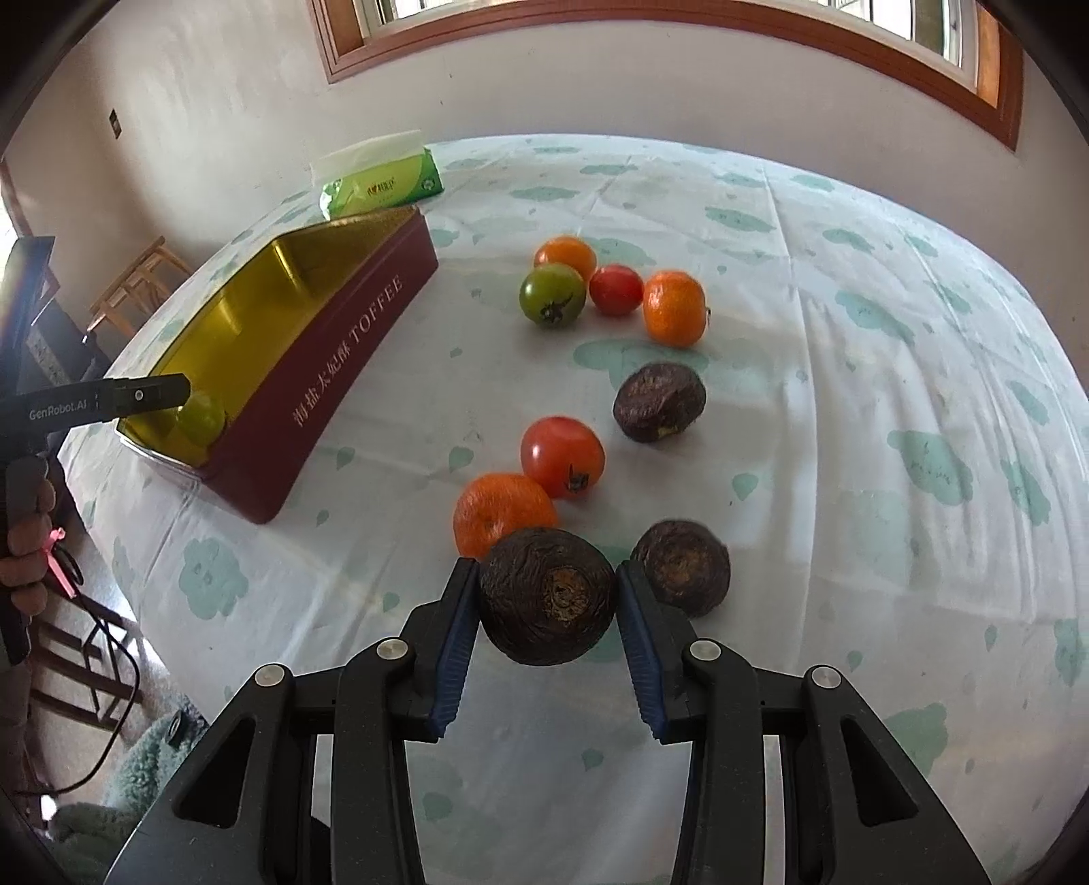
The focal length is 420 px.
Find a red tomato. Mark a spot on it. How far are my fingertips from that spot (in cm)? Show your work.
Where the fingertips would meet: pixel (549, 576), depth: about 12.9 cm
Red tomato: pixel (561, 450), depth: about 15.2 cm
Ahead = object depth - fingertip depth = 15.2 - 12.9 = 2.3 cm
Right of the fingertips: about 0.5 cm
Down from the fingertips: about -4.0 cm
Distance = sqrt(ahead^2 + right^2 + down^2) = sqrt(2.3^2 + 0.5^2 + (-4.0)^2) = 4.6 cm
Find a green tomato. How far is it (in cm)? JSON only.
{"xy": [553, 290], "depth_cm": 20.6}
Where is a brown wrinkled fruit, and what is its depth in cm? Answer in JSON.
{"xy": [663, 397], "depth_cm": 15.8}
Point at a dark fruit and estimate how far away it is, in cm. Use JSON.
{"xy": [546, 585], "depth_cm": 10.3}
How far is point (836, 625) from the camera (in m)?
0.12
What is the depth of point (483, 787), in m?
0.11
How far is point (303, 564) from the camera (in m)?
0.17
